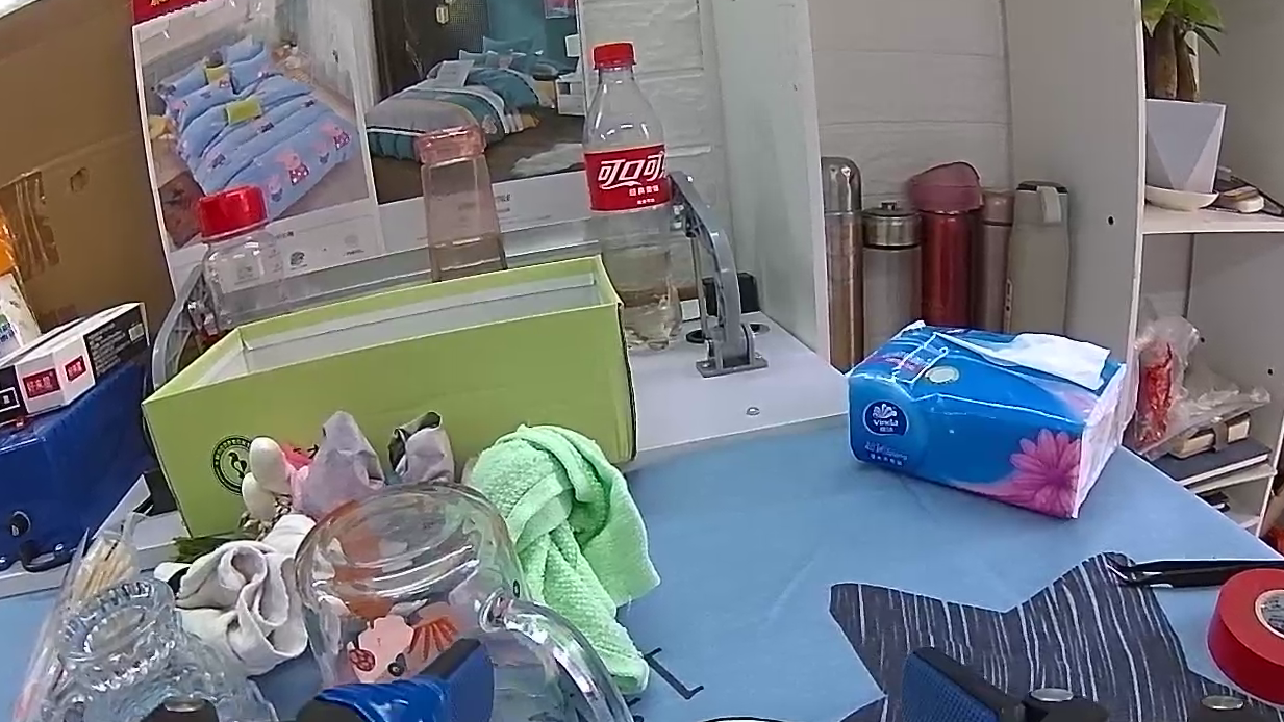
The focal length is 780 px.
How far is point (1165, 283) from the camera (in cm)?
91.3
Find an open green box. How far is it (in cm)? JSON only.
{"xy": [386, 400], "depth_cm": 38.8}
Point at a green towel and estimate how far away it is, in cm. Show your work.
Pixel: (575, 523)
Edge pixels: (517, 428), (648, 671)
Span in pixels = sqrt((648 - 517)**2 + (671 - 428)**2) = 276 px
Actual span ~ 10.9 cm
Depth = focal length * actual span / span in pixels = 780 * 10.9 / 276 = 30.8 cm
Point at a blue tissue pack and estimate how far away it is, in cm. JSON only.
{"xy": [987, 426], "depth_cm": 37.2}
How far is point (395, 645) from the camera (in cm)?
19.8
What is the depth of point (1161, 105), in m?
0.610
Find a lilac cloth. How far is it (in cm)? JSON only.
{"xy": [342, 456], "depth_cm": 33.0}
